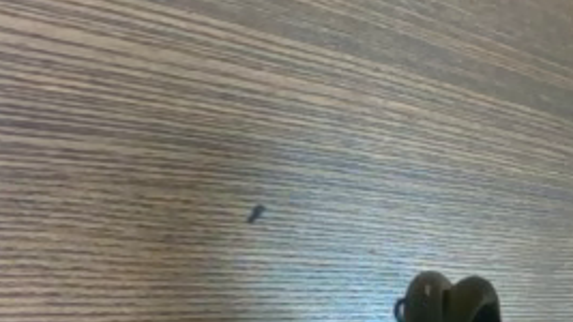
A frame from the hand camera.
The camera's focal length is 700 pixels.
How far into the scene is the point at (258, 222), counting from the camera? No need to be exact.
8in.
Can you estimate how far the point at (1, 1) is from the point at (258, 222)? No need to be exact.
3in.
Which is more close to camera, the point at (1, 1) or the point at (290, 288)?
The point at (1, 1).
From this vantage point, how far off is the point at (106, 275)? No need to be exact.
7in.
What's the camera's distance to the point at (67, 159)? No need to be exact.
7in.
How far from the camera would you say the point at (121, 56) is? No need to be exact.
8in.
